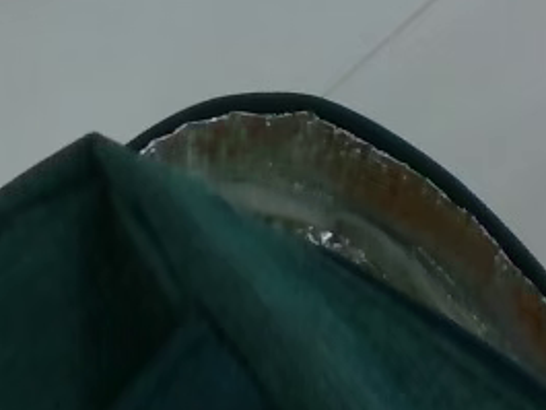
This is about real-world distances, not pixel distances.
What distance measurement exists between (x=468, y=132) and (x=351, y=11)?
9.38 inches

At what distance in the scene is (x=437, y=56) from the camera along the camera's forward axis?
0.733 m

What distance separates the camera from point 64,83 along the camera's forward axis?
540 millimetres

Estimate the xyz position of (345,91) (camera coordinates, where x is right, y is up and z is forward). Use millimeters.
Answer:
(40, 63, 702)

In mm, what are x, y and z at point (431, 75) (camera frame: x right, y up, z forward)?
(93, 77, 749)

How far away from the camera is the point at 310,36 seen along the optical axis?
0.631m

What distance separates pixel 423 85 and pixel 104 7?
11.23 inches

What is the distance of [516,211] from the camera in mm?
1040

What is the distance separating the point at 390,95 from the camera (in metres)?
0.739

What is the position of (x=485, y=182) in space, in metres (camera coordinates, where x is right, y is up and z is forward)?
(0.156, 0.017, 0.944)

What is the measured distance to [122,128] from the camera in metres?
0.596

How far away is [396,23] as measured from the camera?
674 mm

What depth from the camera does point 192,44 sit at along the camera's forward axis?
57.6 cm

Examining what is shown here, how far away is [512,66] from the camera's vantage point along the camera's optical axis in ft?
2.650
